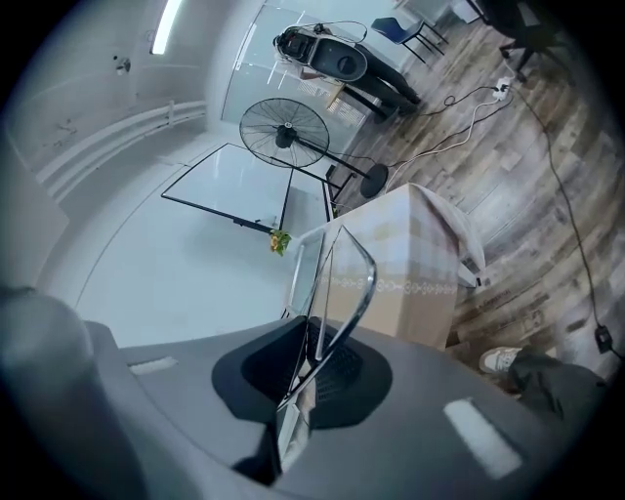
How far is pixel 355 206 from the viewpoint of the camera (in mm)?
1703

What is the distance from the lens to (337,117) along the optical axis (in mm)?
2051

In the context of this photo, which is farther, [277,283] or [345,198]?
[345,198]

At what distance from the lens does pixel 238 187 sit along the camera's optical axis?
1.088 meters

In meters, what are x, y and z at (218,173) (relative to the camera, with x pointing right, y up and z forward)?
(-0.790, 0.632, 1.074)

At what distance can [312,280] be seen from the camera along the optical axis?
1.491 ft

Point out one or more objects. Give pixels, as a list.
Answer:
- wire rack (354, 278)

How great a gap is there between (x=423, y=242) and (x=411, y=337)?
0.143 m

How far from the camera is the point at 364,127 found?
6.458 feet

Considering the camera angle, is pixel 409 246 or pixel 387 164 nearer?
pixel 409 246

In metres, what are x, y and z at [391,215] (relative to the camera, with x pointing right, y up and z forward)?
(0.143, 0.056, 0.239)

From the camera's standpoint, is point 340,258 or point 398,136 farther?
point 398,136

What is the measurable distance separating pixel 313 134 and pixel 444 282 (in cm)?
143.8

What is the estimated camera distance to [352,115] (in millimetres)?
2003

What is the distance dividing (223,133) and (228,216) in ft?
8.045

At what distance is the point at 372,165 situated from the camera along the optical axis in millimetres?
1572

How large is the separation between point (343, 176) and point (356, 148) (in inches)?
19.63

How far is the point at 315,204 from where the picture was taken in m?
2.000
